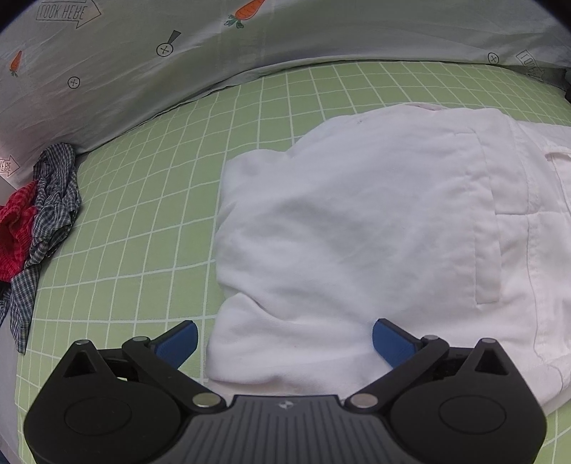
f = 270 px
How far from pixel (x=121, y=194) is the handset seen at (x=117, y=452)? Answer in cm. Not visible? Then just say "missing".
missing

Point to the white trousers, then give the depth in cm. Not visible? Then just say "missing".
(x=357, y=228), 14.1cm

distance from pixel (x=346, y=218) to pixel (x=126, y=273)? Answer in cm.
21.9cm

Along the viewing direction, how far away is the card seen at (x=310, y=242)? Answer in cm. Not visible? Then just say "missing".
missing

